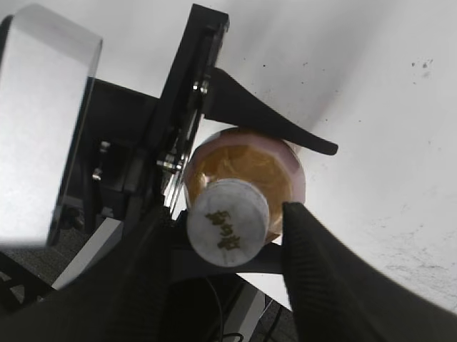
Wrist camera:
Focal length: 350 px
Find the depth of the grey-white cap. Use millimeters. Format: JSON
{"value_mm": 119}
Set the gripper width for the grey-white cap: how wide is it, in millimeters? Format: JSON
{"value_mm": 27}
